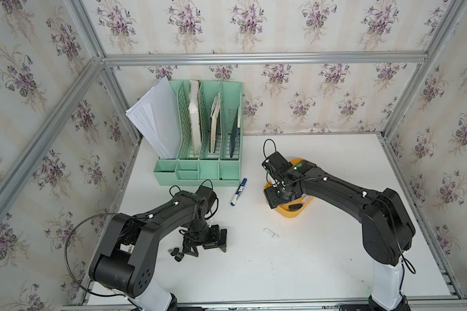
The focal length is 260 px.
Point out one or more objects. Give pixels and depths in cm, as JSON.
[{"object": "white flat usb drive", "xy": [300, 234], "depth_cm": 92.3}, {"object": "white slider usb drive", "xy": [251, 262], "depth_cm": 85.9}, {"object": "white green-band usb drive", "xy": [274, 226], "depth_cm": 93.0}, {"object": "beige notebook in organizer", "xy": [216, 107], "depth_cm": 103.0}, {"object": "white paper stack", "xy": [157, 115], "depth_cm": 97.1}, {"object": "white book in organizer", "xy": [195, 105], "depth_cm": 94.5}]
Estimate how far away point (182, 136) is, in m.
1.086
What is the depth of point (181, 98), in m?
1.051
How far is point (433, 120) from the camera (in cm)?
98.0
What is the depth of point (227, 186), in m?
1.040
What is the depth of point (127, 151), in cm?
121.6
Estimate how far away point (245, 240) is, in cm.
91.4
